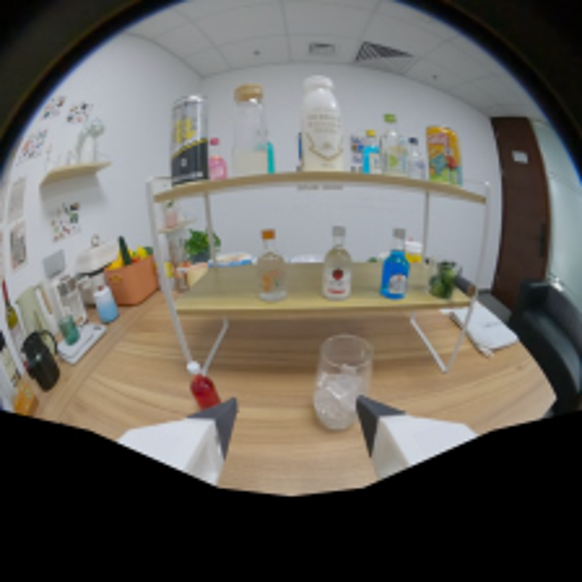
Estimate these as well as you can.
Input: is the spot at pixel (x=242, y=476) more distant from the lens than the tabletop at (x=274, y=435)
Output: no
Input: The red bottle at (x=203, y=388) — depth (centimetres)? Roughly is fine.
Output: 29 cm
Input: Estimate how far from the lens the shelf at (x=326, y=302) is. Measure in centimetres. Roughly is fine.
Output: 31 cm
Input: Please tell me the depth of the spot at pixel (x=126, y=276) as seen from the camera. Measure in centimetres. Roughly is fine.
Output: 61 cm
Input: Work out how far the spot at pixel (x=120, y=198) is from the camera's viewpoint. Measure in centimetres. Roughly is fine.
Output: 89 cm
Input: Estimate the distance between the camera and the spot at pixel (x=284, y=159). Measure in centimetres. Roughly is fine.
Output: 177 cm
Input: What's the depth of the spot at pixel (x=219, y=388) in this frame (centimetres)? Roughly is fine.
Output: 37 cm
Input: Which one is less deep in the scene, the spot at pixel (x=417, y=175) or the spot at pixel (x=263, y=471)?
Output: the spot at pixel (x=263, y=471)
